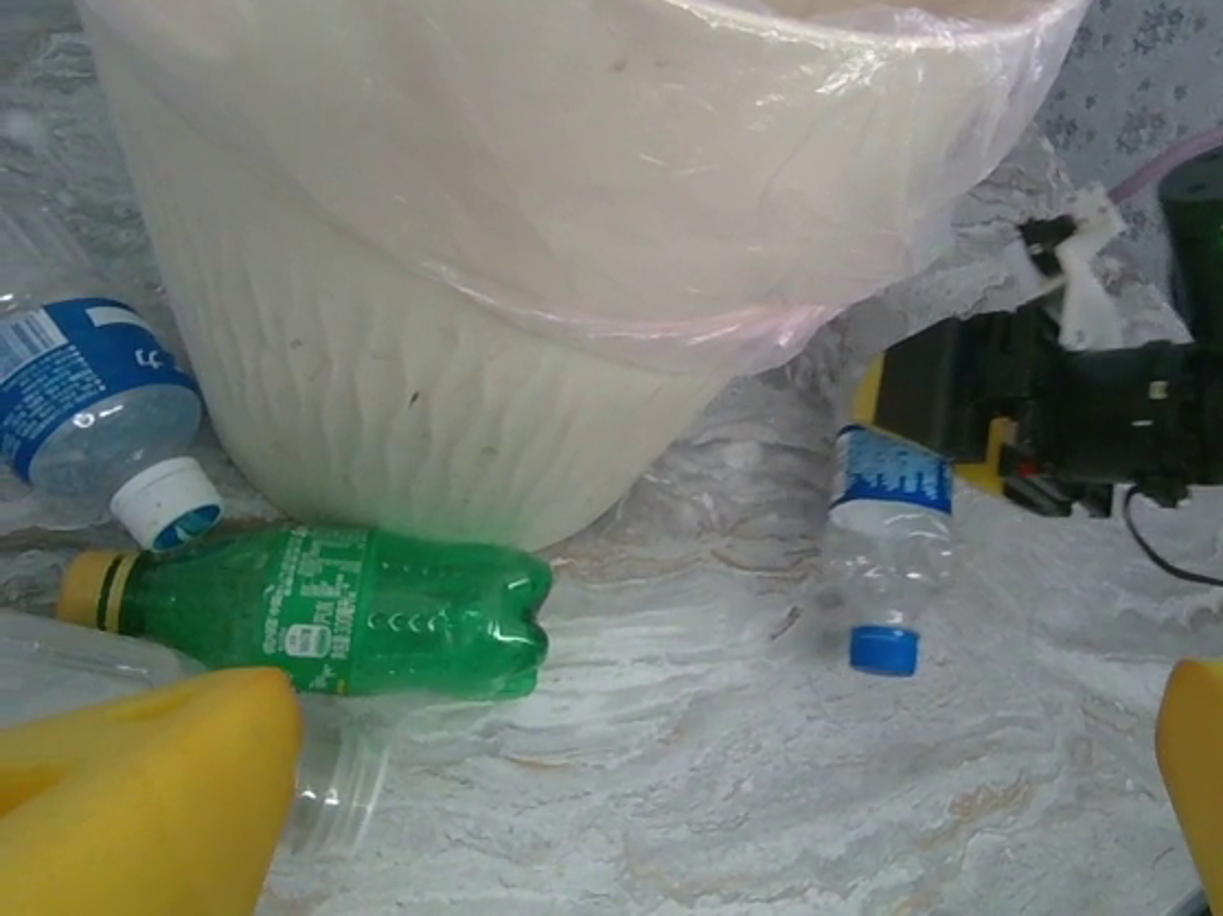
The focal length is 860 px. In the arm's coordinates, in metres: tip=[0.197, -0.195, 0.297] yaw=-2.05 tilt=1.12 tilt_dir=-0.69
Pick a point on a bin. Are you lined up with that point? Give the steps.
Bin: at (513, 154)
Spot straight below the gripper: (414, 915)
Error right in the picture ≈ -0.033 m, after correcting for the viewing angle (in raw pixels, the point is right of the landing spot)
Error up in the picture ≈ 0.097 m
Picture right, in the arm's axes = (cos(yaw), sin(yaw)) = (cos(-2.05), sin(-2.05)) = (-0.461, -0.887)
Picture up, in the arm's axes = (-sin(yaw), cos(yaw)) = (0.887, -0.461)
Move = error right × picture right + error up × picture up = -0.033 × (-0.461, -0.887) + 0.097 × (0.887, -0.461) = (0.101, -0.015) m
New position = tip + move = (0.197, -0.195) + (0.101, -0.015) = (0.298, -0.210) m
Distance to move = √(0.101² + (-0.015)²) = 0.102 m
Lined up (within 0.02 m)? 0.102 ≥ 0.02, so no
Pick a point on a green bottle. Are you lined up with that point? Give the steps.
Green bottle: at (362, 614)
Spot straight below the gripper: (414, 915)
Error right in the picture ≈ -0.041 m
Error up in the picture ≈ 0.083 m
Picture right, in the arm's axes = (cos(yaw), sin(yaw)) = (cos(-2.05), sin(-2.05)) = (-0.461, -0.887)
Picture up, in the arm's axes = (-sin(yaw), cos(yaw)) = (0.887, -0.461)
Move = error right × picture right + error up × picture up = -0.041 × (-0.461, -0.887) + 0.083 × (0.887, -0.461) = (0.093, -0.002) m
New position = tip + move = (0.197, -0.195) + (0.093, -0.002) = (0.290, -0.197) m
Distance to move = √(0.093² + (-0.002)²) = 0.093 m
Lined up (within 0.02 m)? 0.093 ≥ 0.02, so no
